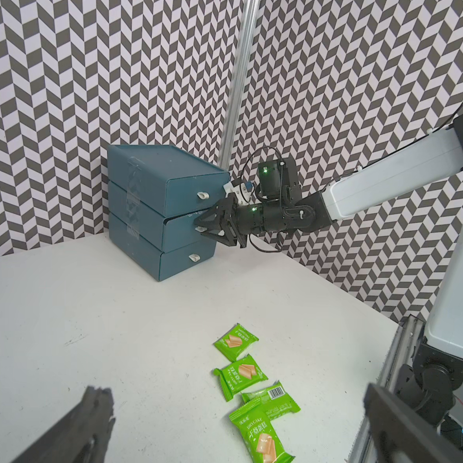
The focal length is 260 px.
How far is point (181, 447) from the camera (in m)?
0.345
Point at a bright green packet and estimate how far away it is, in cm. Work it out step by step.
Position in the image: (240, 375)
Endpoints: (221, 385), (258, 366)
Size in pixels = √((258 − 221)² + (385 − 366)²) = 42 px
Real size ≈ 7.1 cm
Depth = focal length × real size ÷ size in pixels = 260 × 7.1 ÷ 42 = 44.0 cm
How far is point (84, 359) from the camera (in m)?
0.411
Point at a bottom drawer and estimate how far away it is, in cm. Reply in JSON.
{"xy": [162, 263], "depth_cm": 57.4}
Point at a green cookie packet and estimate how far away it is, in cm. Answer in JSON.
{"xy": [238, 339], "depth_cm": 49.8}
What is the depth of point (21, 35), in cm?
44.4
